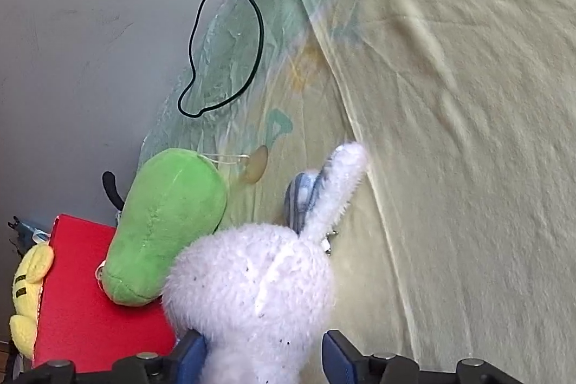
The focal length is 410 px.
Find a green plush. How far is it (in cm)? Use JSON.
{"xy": [178, 197], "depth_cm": 28.6}
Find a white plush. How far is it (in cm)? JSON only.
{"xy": [253, 287], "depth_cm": 13.0}
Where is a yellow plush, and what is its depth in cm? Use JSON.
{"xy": [36, 260], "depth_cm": 29.4}
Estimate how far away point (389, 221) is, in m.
0.164
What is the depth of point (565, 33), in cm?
9.8
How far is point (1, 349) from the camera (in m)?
2.309
